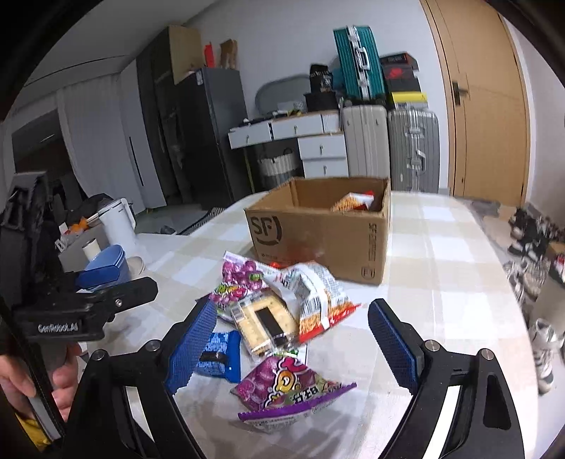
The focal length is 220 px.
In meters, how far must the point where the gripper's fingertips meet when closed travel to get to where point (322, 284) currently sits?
0.100

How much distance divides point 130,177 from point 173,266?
11.241 feet

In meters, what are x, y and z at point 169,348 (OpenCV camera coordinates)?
(-0.047, 0.039, 0.066)

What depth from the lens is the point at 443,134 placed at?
134.1cm

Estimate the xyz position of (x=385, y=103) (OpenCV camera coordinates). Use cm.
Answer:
(63.1, -96.1, 115.3)

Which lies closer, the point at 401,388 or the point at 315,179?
the point at 401,388

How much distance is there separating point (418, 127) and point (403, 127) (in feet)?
0.326

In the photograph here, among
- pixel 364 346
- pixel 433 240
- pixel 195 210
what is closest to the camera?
pixel 364 346

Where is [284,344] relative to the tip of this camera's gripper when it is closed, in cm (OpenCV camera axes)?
(-1.0, 6.8, 8.3)

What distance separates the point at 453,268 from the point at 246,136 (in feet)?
5.555

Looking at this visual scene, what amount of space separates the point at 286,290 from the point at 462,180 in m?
2.040

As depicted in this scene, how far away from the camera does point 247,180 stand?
204.8cm

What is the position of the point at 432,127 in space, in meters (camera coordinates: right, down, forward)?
(0.869, -0.728, 1.010)

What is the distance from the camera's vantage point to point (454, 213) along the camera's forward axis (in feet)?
1.330

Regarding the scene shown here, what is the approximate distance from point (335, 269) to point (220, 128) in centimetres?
190.0

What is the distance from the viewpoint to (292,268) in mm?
239

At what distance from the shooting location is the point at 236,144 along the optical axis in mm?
1625

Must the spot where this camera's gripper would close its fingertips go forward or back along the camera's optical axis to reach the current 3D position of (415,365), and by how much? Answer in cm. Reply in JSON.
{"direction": "back", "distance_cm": 7.0}

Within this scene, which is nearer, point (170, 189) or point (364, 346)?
point (364, 346)

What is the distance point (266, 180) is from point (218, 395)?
1765 millimetres

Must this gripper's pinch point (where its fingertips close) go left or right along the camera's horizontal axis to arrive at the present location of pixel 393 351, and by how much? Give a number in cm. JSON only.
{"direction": "right", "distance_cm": 4.1}

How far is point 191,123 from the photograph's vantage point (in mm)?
1743

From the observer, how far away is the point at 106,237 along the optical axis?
0.743 metres

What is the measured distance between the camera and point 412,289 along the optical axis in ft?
0.827

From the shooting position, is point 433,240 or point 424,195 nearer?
point 433,240

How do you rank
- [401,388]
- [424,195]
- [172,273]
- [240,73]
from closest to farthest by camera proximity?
[401,388] < [172,273] < [424,195] < [240,73]

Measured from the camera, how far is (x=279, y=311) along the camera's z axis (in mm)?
237
